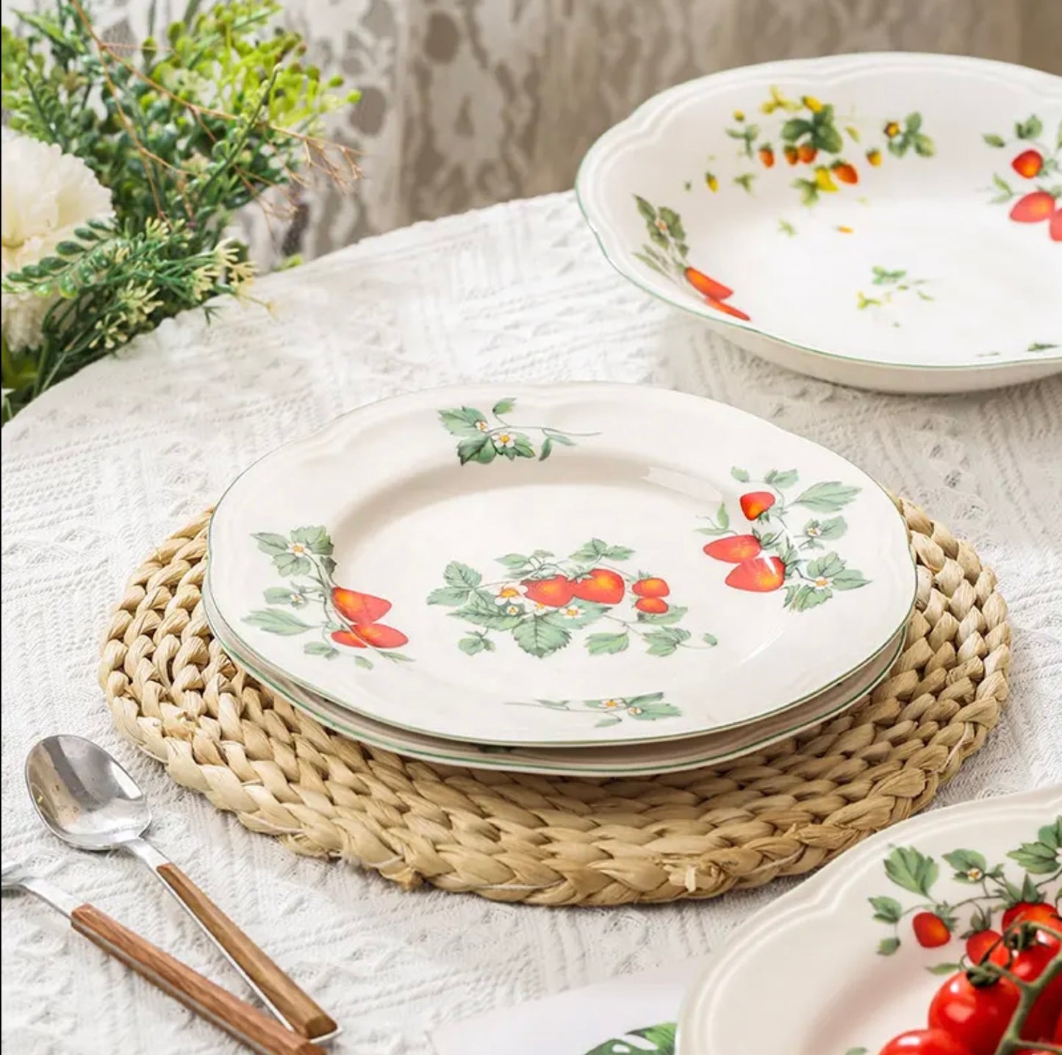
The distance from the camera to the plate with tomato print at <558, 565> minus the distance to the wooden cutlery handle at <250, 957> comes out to 17 centimetres.
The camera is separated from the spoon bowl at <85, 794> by 83 centimetres.
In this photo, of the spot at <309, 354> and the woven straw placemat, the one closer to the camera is the woven straw placemat.
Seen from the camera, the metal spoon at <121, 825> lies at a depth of 83 centimetres.
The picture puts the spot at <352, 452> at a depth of 96 centimetres.
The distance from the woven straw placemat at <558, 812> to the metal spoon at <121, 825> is 15 centimetres.
